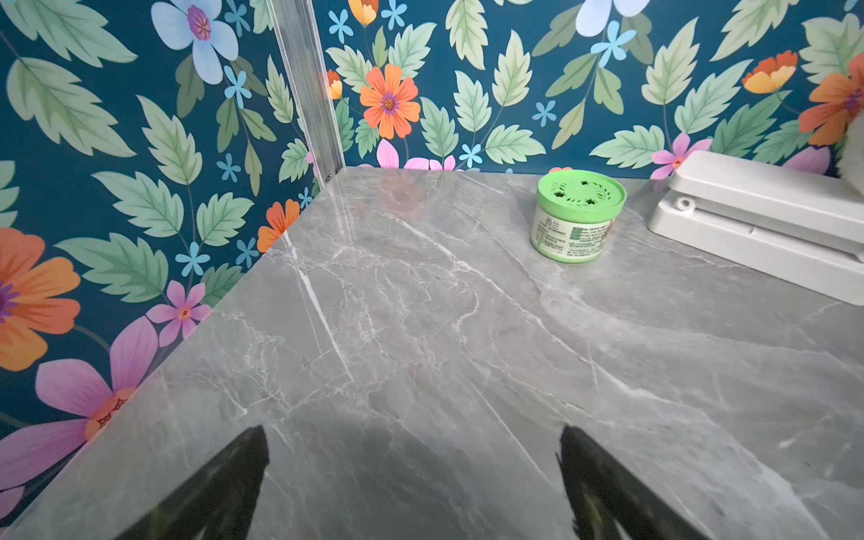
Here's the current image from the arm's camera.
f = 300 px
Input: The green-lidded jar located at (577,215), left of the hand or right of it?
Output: Right
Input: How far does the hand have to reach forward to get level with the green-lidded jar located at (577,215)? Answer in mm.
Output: Approximately 176 mm
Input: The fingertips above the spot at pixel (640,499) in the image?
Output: Yes
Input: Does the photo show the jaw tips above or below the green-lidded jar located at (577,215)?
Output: Below
